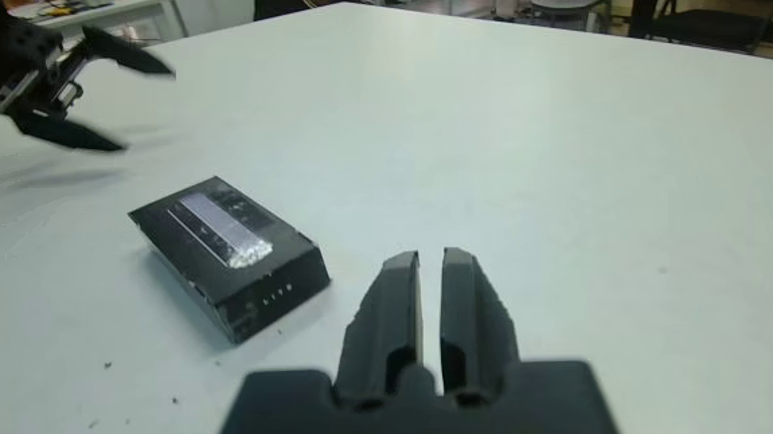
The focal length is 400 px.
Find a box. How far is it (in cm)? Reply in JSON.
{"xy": [243, 262], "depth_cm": 19.0}
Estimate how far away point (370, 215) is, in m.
0.257
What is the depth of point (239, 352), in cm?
17.9
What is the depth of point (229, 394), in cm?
16.3
